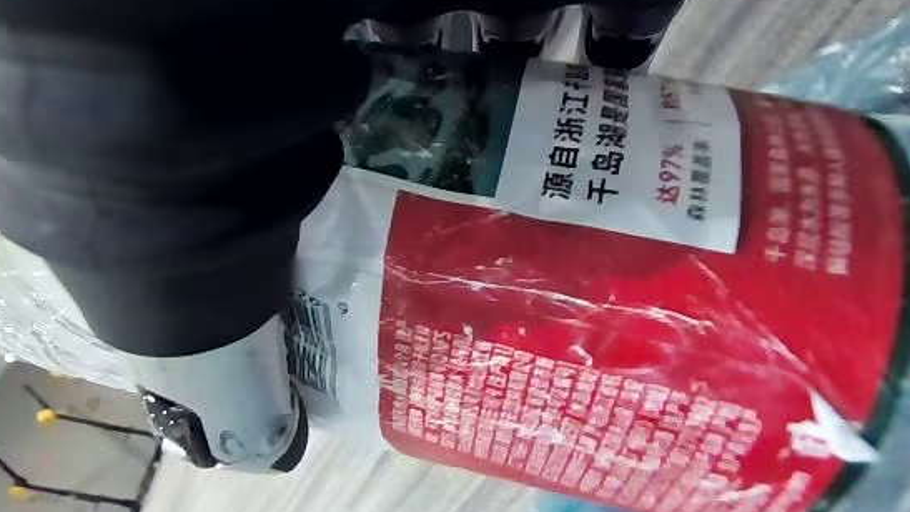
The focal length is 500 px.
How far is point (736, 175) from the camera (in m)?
0.075
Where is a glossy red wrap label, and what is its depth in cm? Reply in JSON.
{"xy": [692, 386], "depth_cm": 7.7}
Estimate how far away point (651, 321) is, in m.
0.077
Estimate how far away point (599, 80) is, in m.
0.083
